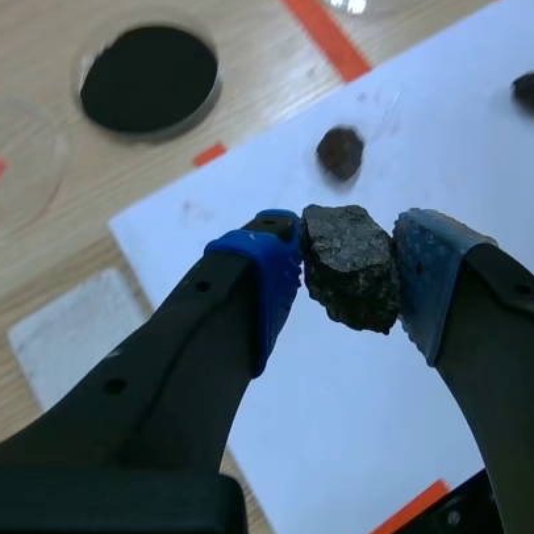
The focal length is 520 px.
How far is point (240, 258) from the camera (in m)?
0.111
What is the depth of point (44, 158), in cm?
29.3
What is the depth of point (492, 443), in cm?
10.3
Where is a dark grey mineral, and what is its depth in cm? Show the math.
Pixel: (346, 249)
Edge pixels: (350, 205), (350, 326)
Span in the image = 326 - 205 = 121 px
Physical span ≈ 3.1 cm
Depth = focal length * physical span / span in the image = 520 * 3.1 / 121 = 13.3 cm
